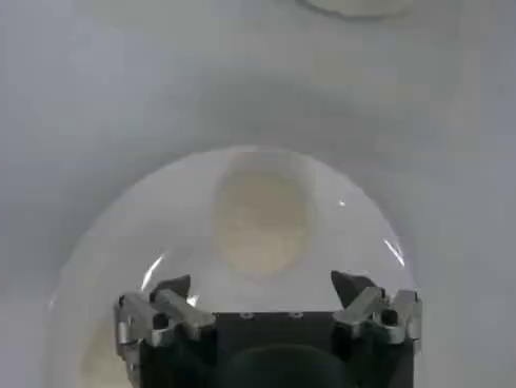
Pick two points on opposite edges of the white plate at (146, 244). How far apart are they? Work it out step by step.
Real size ≈ 25.7 cm
Edges: (53, 295), (370, 201)
Apparent size = √((370 − 53)² + (295 − 201)²) = 331 px
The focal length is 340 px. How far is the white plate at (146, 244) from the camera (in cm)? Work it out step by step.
Depth = focal length × real size / apparent size = 340 × 25.7 / 331 = 26.4 cm
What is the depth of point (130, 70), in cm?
27.2
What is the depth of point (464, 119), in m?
0.364
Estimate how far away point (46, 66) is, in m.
0.255
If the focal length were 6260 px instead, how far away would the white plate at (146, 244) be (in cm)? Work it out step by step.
Depth = focal length × real size / apparent size = 6260 × 25.7 / 331 = 486.0 cm
